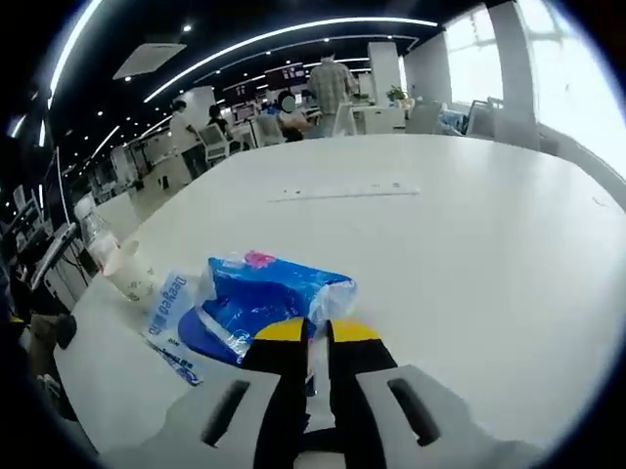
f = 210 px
**I want to know how far the spot at (x=150, y=205) is from the camera. Report lengths in cm. Leave out the unit.**
315.2

**Okay, the blue plastic packet located at (x=266, y=291) versus the flat wipes pack located at (x=168, y=311): which one's closer to the camera?**
blue plastic packet

**How far is the spot at (x=297, y=222) from where the picture was taken, in cm? Leave out the unit.**
32.5

**Find the depth of the spot at (x=200, y=245). Report lengths in cm. Leave out the unit.**
31.7

**How much farther from the camera is the spot at (x=464, y=100) than the spot at (x=223, y=223), in cm? Leave out the unit.**
214.7

**is the spot at (x=339, y=139) closer than 200 centimeters to the camera
True or false?**
true

**Give an estimate of the distance between the flat wipes pack located at (x=168, y=311) and the blue plastic packet located at (x=266, y=291). Report lengths in cm. Leave out the unit.**
15.5

